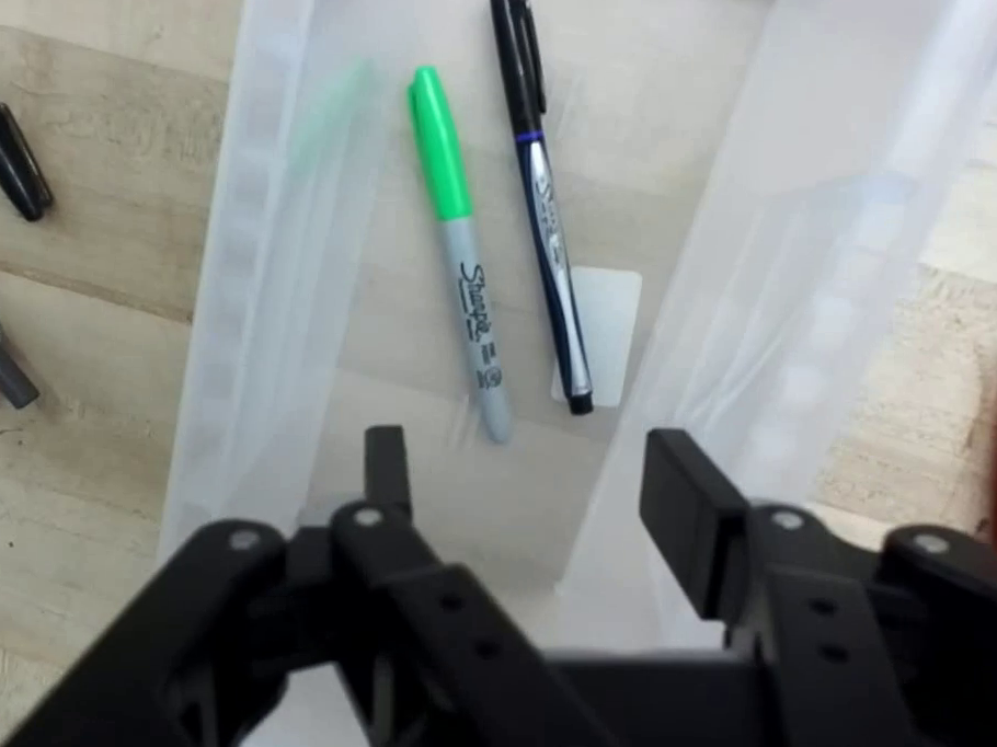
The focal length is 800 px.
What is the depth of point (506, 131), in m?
0.277
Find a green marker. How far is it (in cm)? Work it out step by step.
Pixel: (438, 146)
Endpoints: (421, 68), (502, 442)
Apparent span = √((502 - 421)² + (442 - 68)²) = 383 px
True span ≈ 13.5 cm
Depth = focal length · true span / apparent span = 800 · 13.5 / 383 = 28.2 cm
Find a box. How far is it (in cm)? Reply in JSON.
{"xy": [765, 122], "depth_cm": 26.3}
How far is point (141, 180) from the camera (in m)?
0.305
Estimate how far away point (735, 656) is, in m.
0.098
